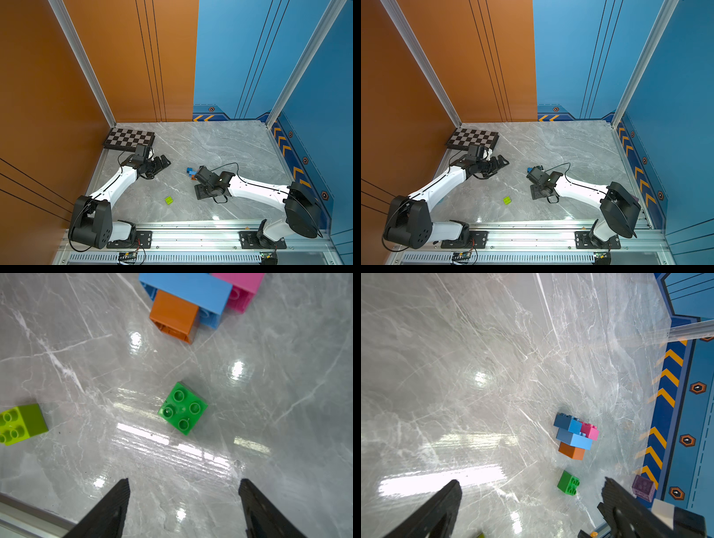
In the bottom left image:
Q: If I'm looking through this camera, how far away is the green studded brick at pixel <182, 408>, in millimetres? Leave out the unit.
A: 125
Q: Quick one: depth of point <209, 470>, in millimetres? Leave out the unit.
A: 149
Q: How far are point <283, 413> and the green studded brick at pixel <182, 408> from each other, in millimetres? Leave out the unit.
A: 92
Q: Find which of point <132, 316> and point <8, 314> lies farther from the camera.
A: point <8, 314>
